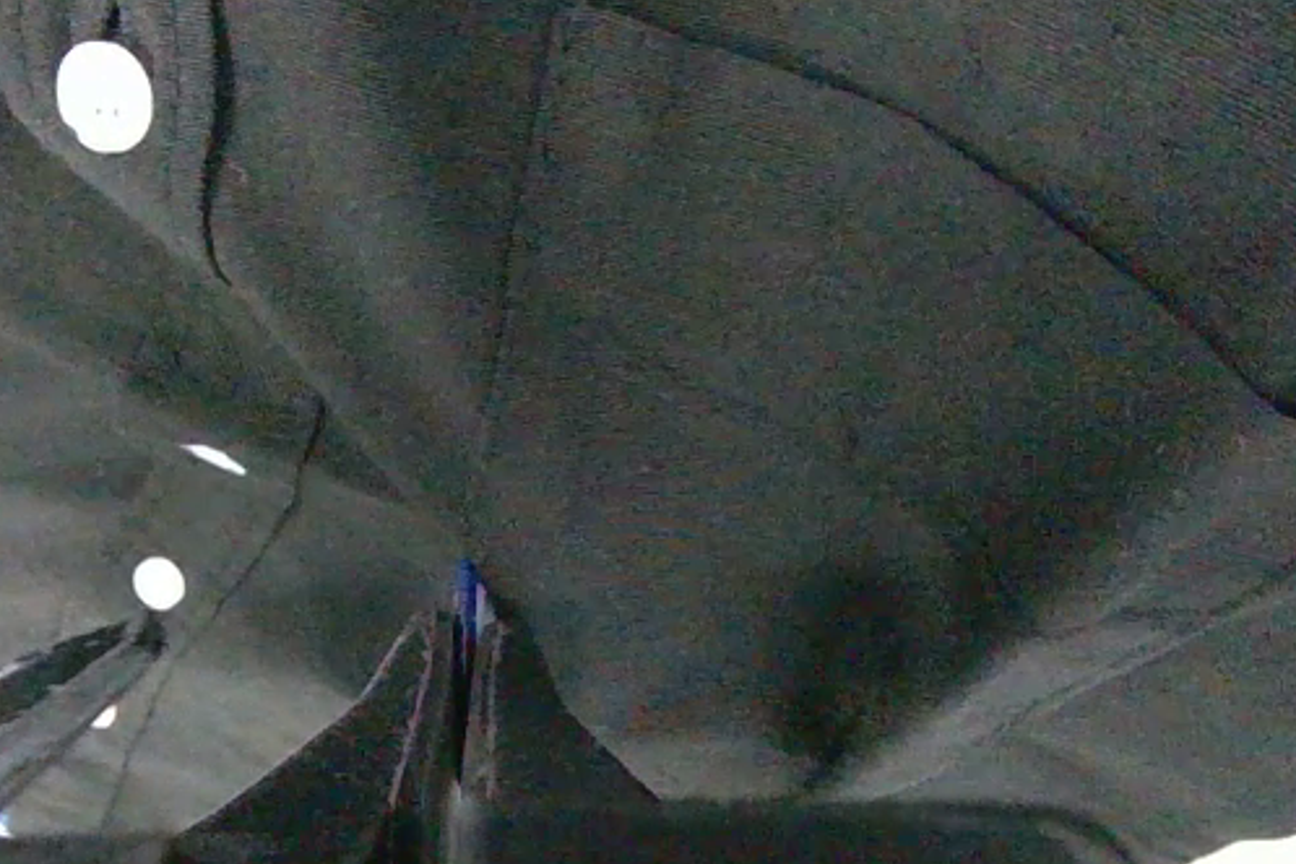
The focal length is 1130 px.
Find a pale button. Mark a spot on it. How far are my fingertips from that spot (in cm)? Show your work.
Where the fingertips would meet: at (479, 634), depth ≈ 14.9 cm
Pale button: at (108, 100), depth ≈ 13.8 cm
Ahead = object depth − fingertip depth = 13.8 − 14.9 = -1.1 cm
Right of the fingertips ≈ -4.5 cm
Down from the fingertips ≈ -6.7 cm
Total distance = √(ahead² + right² + down²) = √((-1.1)² + (-4.5)² + (-6.7)²) = 8.1 cm
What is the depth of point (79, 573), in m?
0.26
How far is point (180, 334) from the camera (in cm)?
19.9
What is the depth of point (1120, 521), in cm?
13.5
